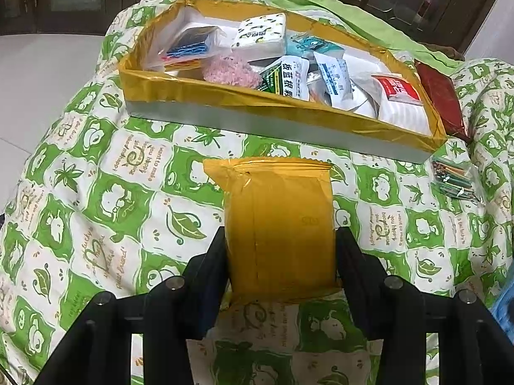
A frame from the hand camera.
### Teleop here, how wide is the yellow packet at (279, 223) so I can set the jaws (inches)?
1.9 inches

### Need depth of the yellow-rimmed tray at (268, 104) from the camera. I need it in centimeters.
16.9 centimeters

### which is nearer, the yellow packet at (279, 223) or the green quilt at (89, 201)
the yellow packet

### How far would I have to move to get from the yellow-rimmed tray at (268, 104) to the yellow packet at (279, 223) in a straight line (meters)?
0.093 meters

